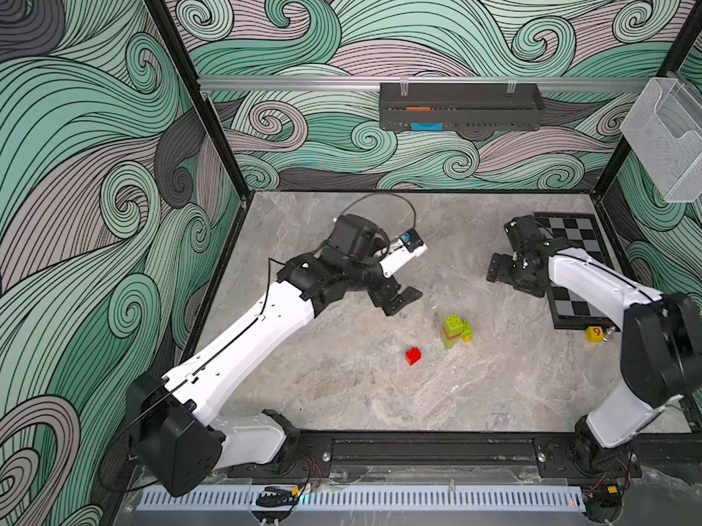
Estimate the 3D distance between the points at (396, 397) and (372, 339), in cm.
14.6
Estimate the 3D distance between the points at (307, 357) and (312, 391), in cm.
8.0
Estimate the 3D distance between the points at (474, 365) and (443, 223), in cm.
43.9
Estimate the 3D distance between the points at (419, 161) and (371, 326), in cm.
54.1
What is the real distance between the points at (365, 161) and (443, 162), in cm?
24.8
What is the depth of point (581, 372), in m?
0.865
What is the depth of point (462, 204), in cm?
120.5
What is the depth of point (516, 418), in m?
0.800
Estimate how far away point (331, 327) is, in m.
0.935
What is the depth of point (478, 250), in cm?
111.5
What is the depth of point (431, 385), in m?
0.843
